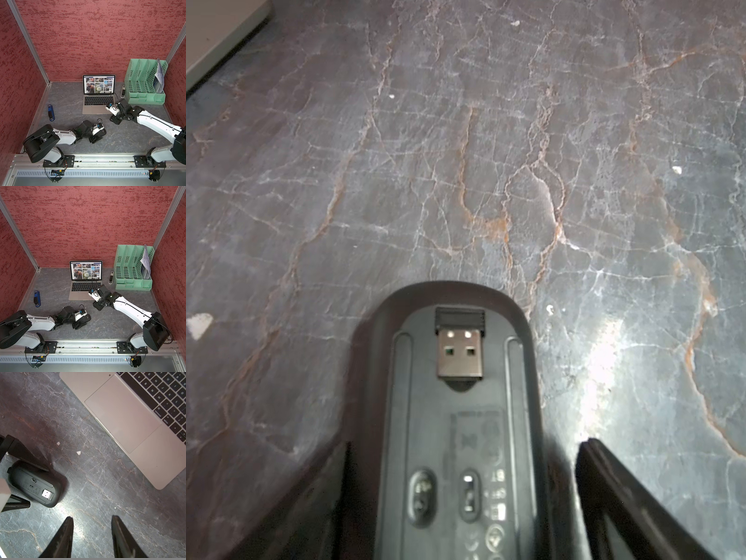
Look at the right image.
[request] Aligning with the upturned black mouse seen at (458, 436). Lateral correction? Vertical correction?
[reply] left by 2 mm; up by 17 mm
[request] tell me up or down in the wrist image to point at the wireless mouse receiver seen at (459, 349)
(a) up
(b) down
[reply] a
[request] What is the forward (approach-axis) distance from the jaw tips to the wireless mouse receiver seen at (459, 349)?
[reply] 9 mm
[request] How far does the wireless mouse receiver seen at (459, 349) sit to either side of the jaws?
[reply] left by 2 mm
